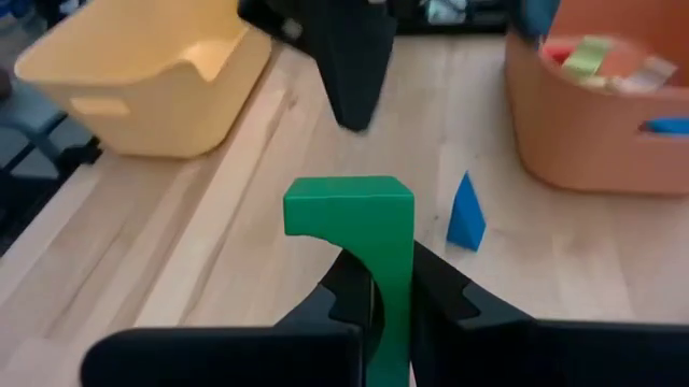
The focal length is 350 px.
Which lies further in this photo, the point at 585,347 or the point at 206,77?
the point at 206,77

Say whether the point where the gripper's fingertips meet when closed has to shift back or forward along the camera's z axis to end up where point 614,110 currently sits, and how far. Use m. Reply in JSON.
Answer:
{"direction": "forward", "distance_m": 0.110}

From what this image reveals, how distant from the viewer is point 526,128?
0.31m

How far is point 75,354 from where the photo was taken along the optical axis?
10.86 inches

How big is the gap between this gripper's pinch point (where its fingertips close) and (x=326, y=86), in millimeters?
61

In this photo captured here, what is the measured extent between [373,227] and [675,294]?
0.962 ft

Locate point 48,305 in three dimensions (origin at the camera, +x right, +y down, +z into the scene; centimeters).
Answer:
(-26.6, 9.9, 30.6)

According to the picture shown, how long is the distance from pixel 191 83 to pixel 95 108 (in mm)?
100

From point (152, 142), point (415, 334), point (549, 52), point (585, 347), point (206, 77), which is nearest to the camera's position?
point (585, 347)

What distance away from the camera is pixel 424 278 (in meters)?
0.08

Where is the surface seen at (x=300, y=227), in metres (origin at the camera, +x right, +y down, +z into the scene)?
(-0.010, 0.007, 0.079)

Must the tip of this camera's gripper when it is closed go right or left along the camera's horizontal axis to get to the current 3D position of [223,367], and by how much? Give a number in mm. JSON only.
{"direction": "left", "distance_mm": 23}

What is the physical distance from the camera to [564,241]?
283 millimetres

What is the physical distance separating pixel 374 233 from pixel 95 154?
1.547 ft

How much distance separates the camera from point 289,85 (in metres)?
0.47

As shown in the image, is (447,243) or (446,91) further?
(446,91)

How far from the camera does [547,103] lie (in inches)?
9.92

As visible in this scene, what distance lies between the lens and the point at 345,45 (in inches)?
5.07

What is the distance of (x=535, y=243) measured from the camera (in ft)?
0.93

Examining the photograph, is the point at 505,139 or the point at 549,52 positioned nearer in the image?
the point at 505,139

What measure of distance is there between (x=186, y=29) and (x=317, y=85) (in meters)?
0.24

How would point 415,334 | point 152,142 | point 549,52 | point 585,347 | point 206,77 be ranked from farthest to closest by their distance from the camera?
point 549,52
point 152,142
point 206,77
point 415,334
point 585,347

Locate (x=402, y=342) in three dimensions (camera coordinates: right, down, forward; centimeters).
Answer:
(1.4, 3.6, 8.4)

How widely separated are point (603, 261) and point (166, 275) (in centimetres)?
36.6

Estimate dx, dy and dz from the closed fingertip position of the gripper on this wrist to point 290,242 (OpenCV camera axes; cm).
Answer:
(-6.1, 2.4, 20.6)

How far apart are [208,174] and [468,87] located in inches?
12.59

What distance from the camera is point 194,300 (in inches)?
11.48
